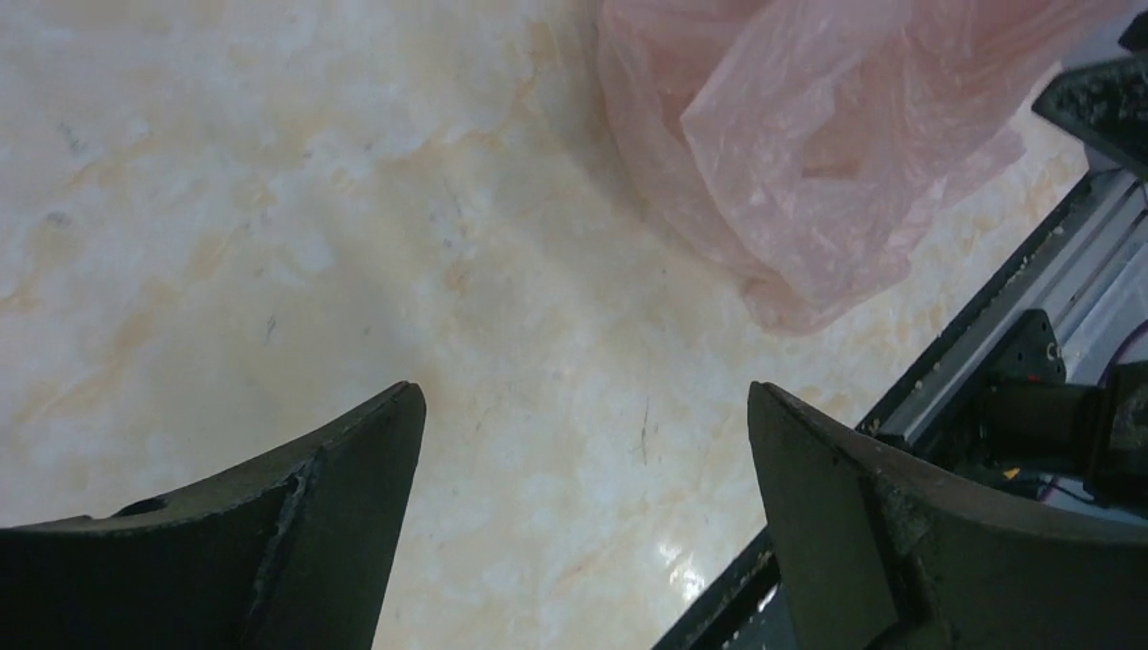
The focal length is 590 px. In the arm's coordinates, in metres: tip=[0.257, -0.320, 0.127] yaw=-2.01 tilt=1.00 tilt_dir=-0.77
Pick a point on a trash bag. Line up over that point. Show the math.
Trash bag: at (811, 114)
Going straight down, the gripper lands at: (463, 382)
Gap right in the image ≈ 0.087 m
Gap up in the image ≈ 0.094 m
Image right, in the arm's axes = (cos(yaw), sin(yaw)) = (cos(-2.01), sin(-2.01)) = (-0.425, -0.905)
Image up, in the arm's axes = (-sin(yaw), cos(yaw)) = (0.905, -0.425)
Move = gap right * image right + gap up * image up = 0.087 * (-0.425, -0.905) + 0.094 * (0.905, -0.425) = (0.048, -0.119) m
New position = tip + move = (0.257, -0.320) + (0.048, -0.119) = (0.305, -0.439) m
Length of the move = sqrt(0.048^2 + (-0.119)^2) = 0.128 m
Lined up already (within 0.02 m)? 0.128 >= 0.02, so no
